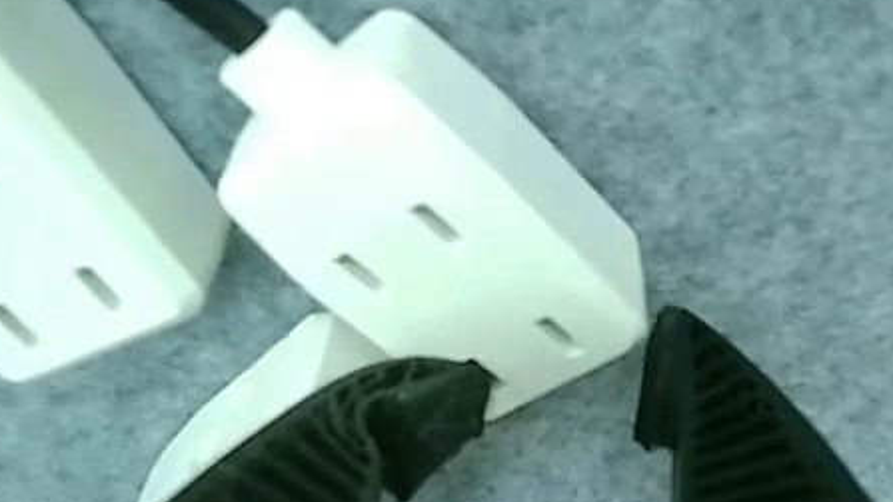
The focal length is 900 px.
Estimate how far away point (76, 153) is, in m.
0.130
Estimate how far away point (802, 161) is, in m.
0.164
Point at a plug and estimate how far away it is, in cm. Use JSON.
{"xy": [386, 173], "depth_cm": 13.0}
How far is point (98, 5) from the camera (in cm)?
14.5
